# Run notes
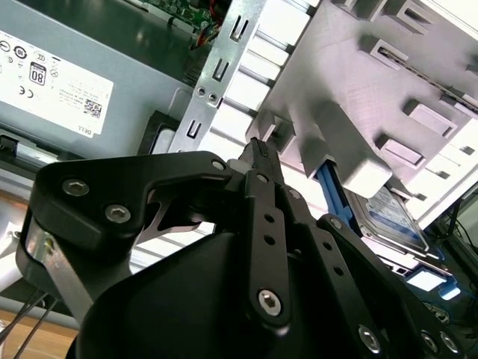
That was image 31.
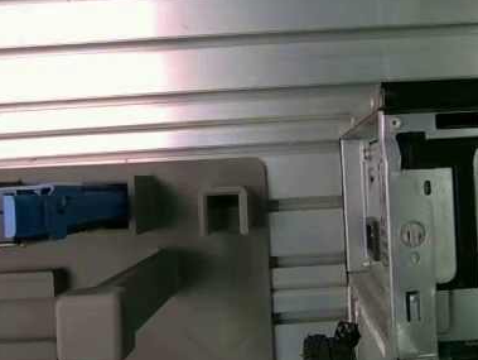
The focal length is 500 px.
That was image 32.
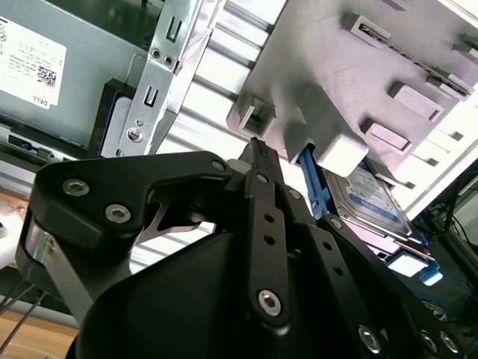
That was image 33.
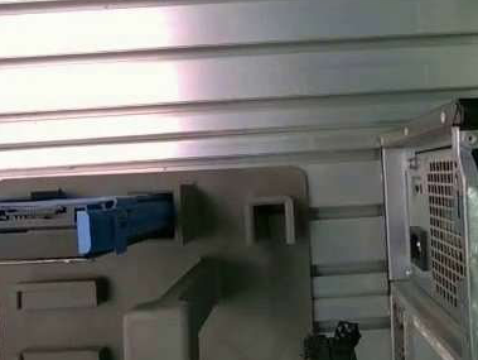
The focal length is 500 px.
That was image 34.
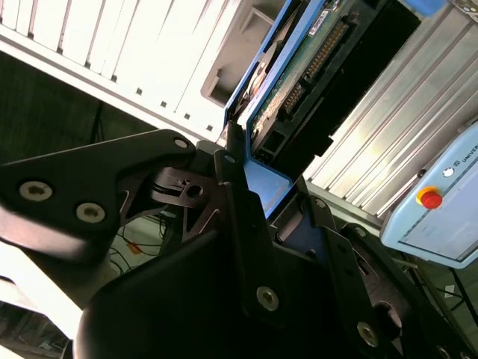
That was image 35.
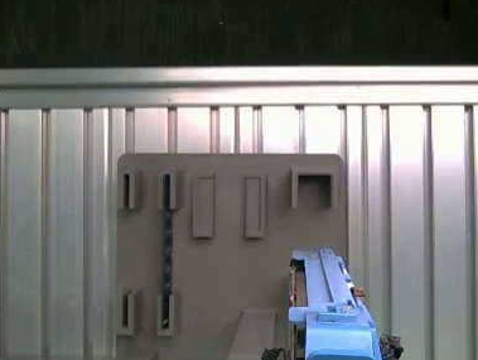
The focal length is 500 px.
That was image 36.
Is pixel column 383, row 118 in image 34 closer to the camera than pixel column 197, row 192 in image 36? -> yes
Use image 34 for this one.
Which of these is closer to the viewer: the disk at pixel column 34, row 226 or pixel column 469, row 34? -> the disk at pixel column 34, row 226
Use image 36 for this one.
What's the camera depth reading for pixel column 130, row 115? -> 47.8 cm
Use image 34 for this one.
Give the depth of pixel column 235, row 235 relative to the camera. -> 35.2 cm
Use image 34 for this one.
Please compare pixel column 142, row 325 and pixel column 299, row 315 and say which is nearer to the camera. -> pixel column 142, row 325
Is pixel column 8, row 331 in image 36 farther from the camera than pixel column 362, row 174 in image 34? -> yes
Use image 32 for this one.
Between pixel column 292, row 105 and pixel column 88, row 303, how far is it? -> 19.7 cm
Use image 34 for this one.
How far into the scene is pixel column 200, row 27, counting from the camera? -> 35.8 cm
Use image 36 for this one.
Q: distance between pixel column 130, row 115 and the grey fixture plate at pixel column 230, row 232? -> 14.4 cm
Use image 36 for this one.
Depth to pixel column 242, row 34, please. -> 126.9 cm
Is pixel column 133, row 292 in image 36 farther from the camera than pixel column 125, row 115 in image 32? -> yes
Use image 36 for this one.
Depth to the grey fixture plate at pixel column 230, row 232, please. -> 45.6 cm
